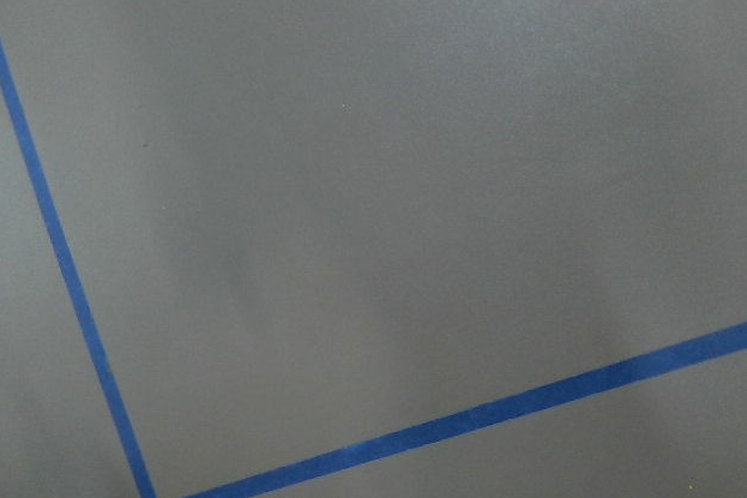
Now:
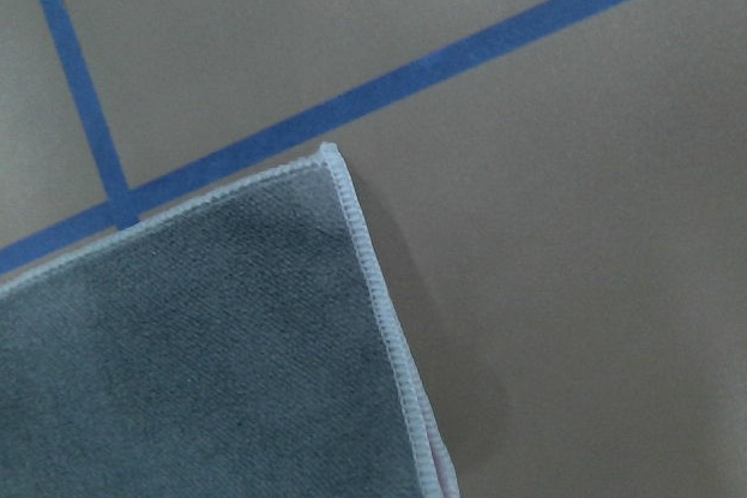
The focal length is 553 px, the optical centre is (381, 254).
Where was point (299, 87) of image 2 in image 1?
[271, 452]
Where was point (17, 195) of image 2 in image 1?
[82, 495]
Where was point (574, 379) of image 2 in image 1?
out of view
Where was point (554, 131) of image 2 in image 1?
out of view
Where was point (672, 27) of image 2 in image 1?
[509, 450]
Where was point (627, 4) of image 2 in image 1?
[481, 431]
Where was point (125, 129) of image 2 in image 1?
[155, 462]
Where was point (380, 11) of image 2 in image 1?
[323, 410]
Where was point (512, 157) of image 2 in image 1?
out of view
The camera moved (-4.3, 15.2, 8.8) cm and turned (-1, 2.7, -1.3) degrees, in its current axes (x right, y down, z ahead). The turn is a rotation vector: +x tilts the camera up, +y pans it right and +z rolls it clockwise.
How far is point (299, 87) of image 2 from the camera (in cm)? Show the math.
Match in image 1: (271, 452)
Lens distortion: small
Corrected for the turn = (271, 452) rotated by (1, -2.7, 1.3) degrees = (240, 440)
Disparity in y = 440 - 87 = 353 px
Pixels from centre = 440 - 254 = 186 px
Depth = (focal length × move down - pixels from centre × move ahead) / disparity = (553 × 15.2 - 186 × 8.8) / 353 = (8405.6 - 1636.8) / 353 = 6768.8 / 353 = 19.2 cm
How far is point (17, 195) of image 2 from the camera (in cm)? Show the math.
Match in image 1: (82, 495)
Lens distortion: small
Corrected for the turn = (82, 495) rotated by (1, -2.7, 1.3) degrees = (44, 483)
Disparity in y = 483 - 195 = 288 px
Pixels from centre = 483 - 254 = 229 px
Depth = (focal length × move down - pixels from centre × move ahead) / disparity = (553 × 15.2 - 229 × 8.8) / 288 = (8405.6 - 2015.2) / 288 = 6390.4 / 288 = 22.2 cm
